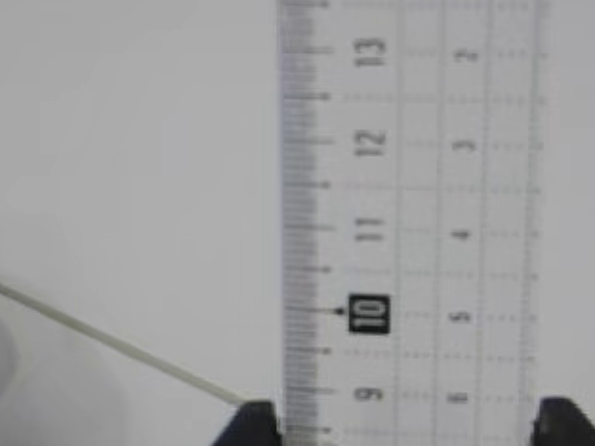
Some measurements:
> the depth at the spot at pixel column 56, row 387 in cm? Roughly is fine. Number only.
34
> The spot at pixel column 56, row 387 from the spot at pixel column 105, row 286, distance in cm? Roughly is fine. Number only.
6
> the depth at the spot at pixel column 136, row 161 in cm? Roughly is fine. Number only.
47
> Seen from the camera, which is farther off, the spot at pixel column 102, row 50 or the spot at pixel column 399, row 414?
spot at pixel column 102, row 50
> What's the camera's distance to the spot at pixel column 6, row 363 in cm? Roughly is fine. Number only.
35
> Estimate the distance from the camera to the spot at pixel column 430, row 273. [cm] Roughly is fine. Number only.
11
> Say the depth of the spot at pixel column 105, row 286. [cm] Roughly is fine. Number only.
39
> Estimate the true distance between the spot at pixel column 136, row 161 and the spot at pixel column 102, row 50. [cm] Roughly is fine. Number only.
12
